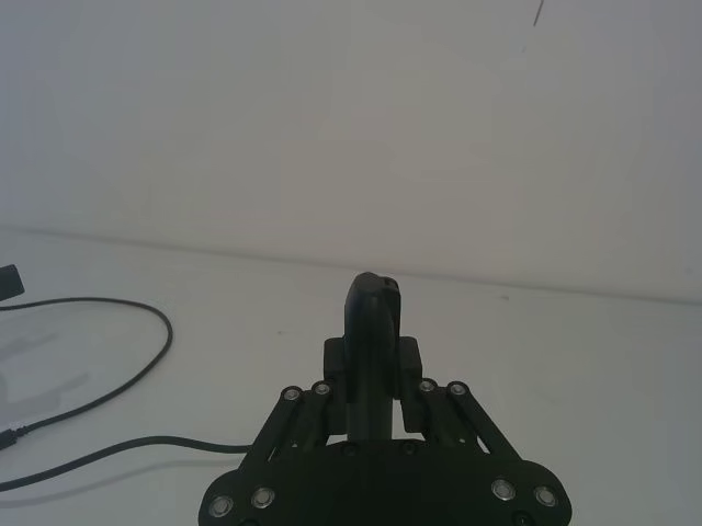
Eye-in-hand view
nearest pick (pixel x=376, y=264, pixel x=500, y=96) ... Pixel x=500, y=96.
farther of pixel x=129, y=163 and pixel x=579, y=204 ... Pixel x=129, y=163.
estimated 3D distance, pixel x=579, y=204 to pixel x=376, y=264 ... 26 centimetres.
